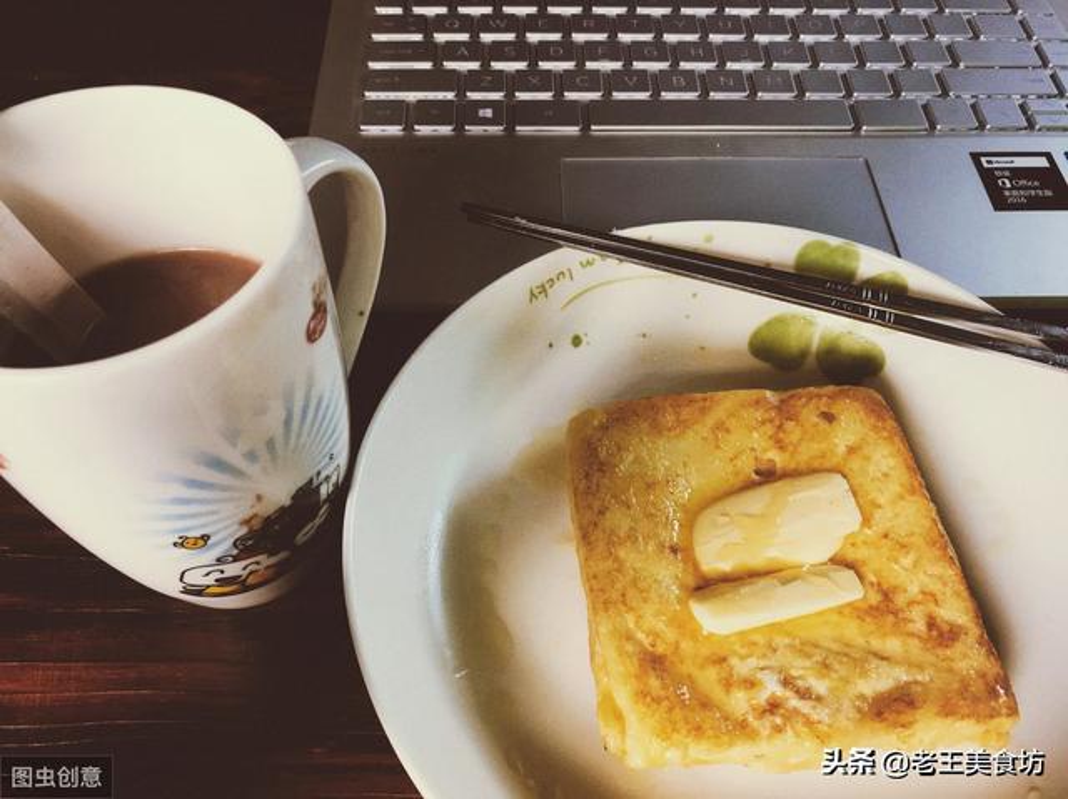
Operator: Which is the bigger of the two objects in reality, the keyboard key at 720,114 or the butter pat at 773,597?
Robot: keyboard key
Operator: How far off is the mug handle from whoever took this picture? (in cm) Just the number.
Robot: 29
Operator: How far off is the keyboard key at 720,114 from whoever took this picture? (in cm) Just the number.
Robot: 43
Operator: Say the depth of the butter pat at 773,597. (in cm) Just the number.
Robot: 27
